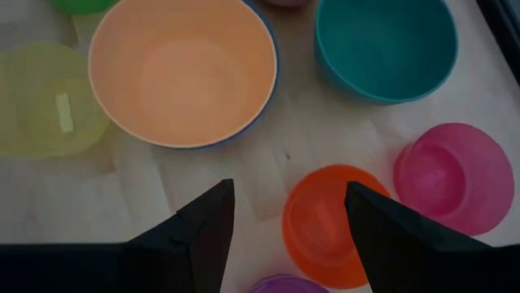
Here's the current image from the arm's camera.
- up/down move to align with the red-orange bowl located at (x=330, y=228) (tool frame): Down by 139 mm.
- lateral move to align with the red-orange bowl located at (x=330, y=228): Right by 68 mm.
- remaining stroke from the gripper tips to the magenta bowl located at (x=455, y=187): 189 mm.
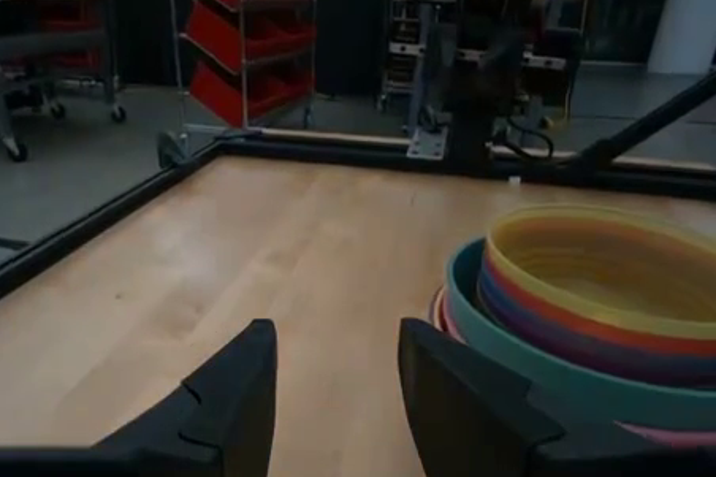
- lateral move to align with the yellow bowl located at (x=632, y=265): Right by 177 mm.
- remaining stroke from the gripper tips to the yellow bowl located at (x=632, y=265): 168 mm.
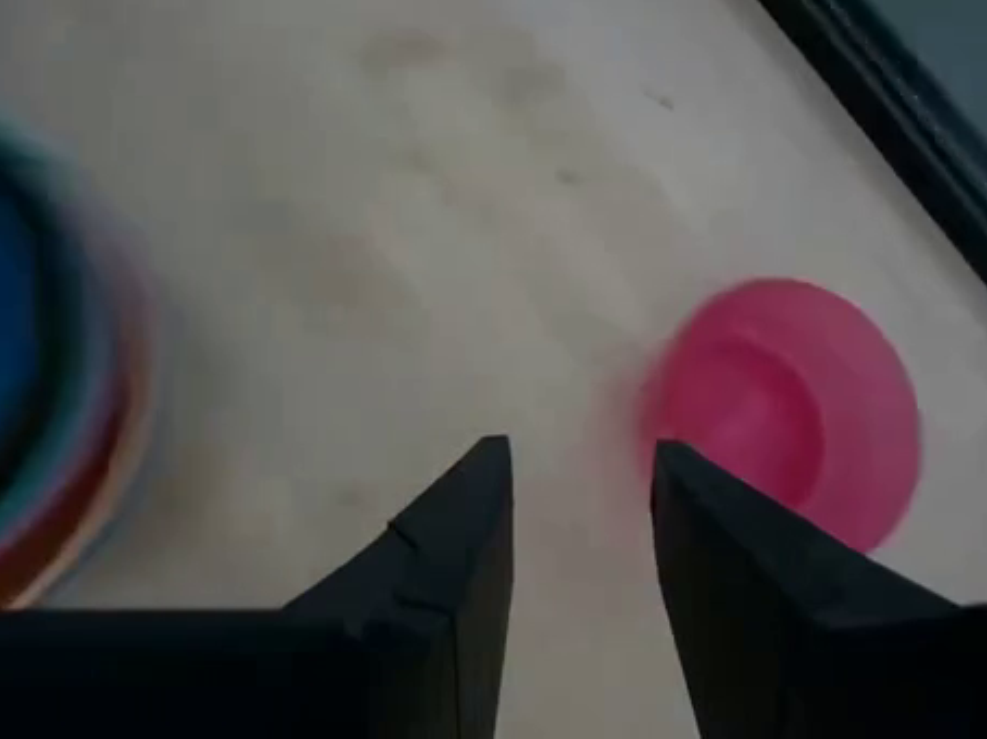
- lateral move to align with the pink bowl located at (x=783, y=416): Right by 122 mm.
- remaining stroke from the gripper tips to the pink bowl located at (x=783, y=416): 208 mm.
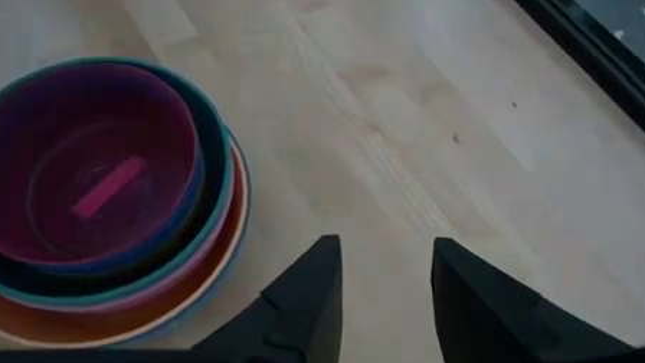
- lateral move to align with the magenta bowl located at (x=81, y=169): Left by 167 mm.
- remaining stroke from the gripper tips to the magenta bowl located at (x=81, y=169): 172 mm.
